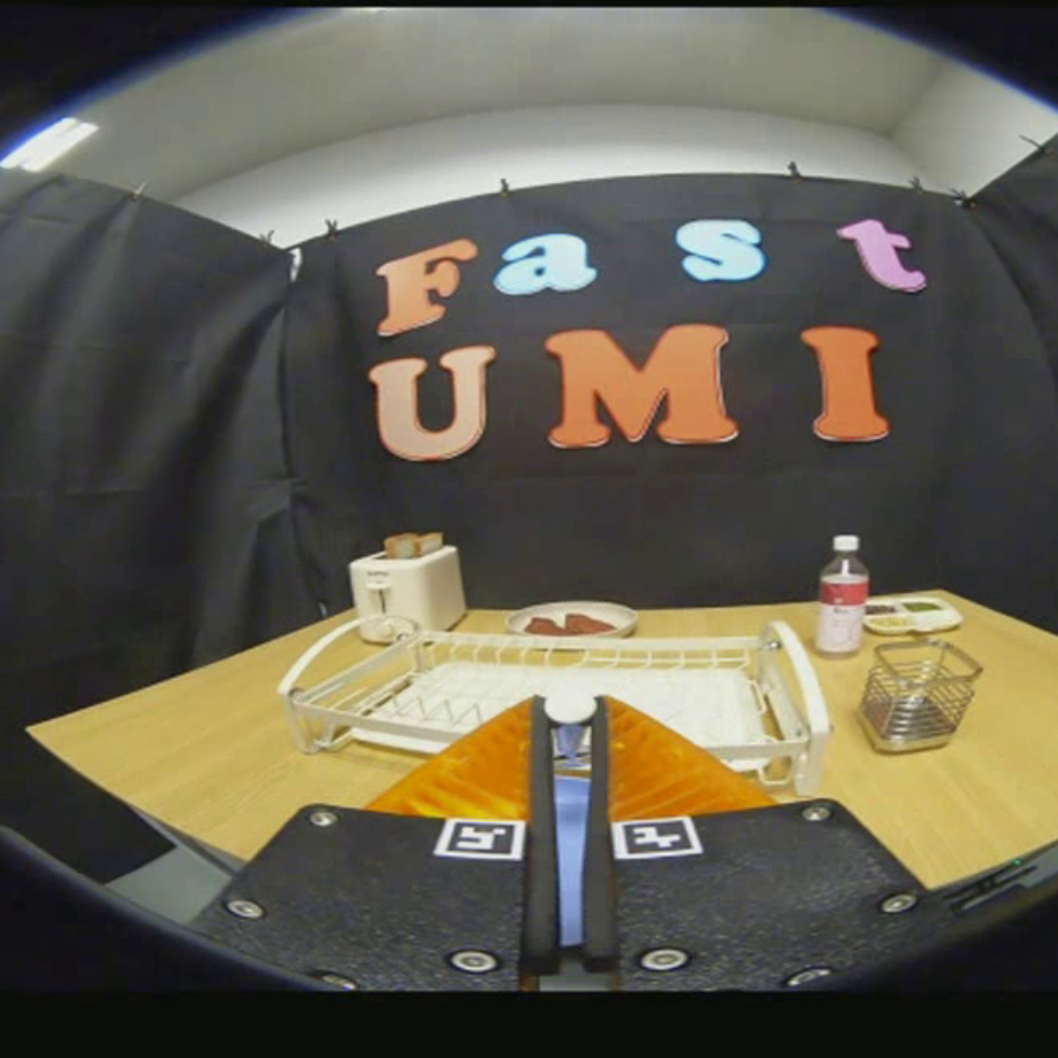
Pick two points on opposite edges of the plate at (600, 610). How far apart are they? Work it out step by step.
Real size ≈ 20.4 cm
Edge pixels: (507, 619), (635, 619)
Size in pixels = 635 - 507 = 128 px
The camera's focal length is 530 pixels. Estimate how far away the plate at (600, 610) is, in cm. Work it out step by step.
Distance from the camera = focal length × real size / size in pixels = 530 × 20.4 / 128 = 84.5 cm
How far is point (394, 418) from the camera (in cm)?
102.3
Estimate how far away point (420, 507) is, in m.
1.01
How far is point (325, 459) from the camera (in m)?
1.06
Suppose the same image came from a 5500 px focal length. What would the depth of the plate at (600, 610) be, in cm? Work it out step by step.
Distance from the camera = focal length × real size / size in pixels = 5500 × 20.4 / 128 = 876.6 cm
